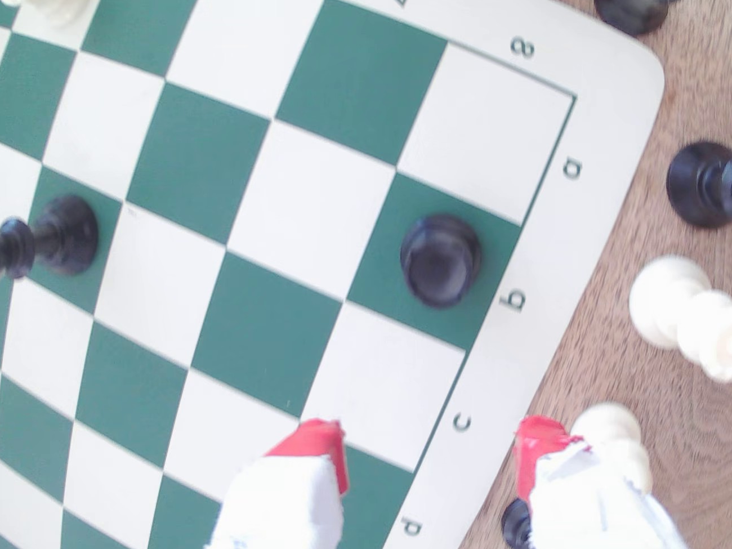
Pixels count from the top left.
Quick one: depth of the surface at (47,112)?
19 cm
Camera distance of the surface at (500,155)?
18 cm
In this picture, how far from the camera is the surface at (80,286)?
20 cm
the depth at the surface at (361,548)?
20 cm
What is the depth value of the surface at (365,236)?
19 cm
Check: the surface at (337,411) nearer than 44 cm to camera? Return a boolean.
true
